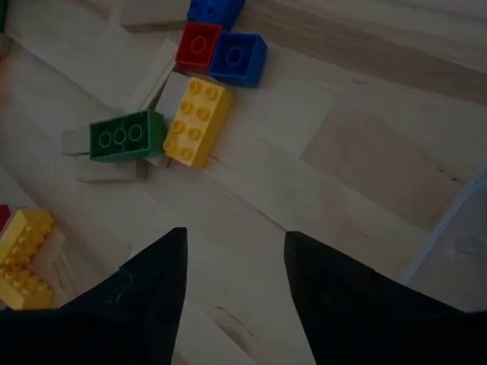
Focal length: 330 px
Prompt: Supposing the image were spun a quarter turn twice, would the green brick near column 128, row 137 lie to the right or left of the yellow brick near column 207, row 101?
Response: right

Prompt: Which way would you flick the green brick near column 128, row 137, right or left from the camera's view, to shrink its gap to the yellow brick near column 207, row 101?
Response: right

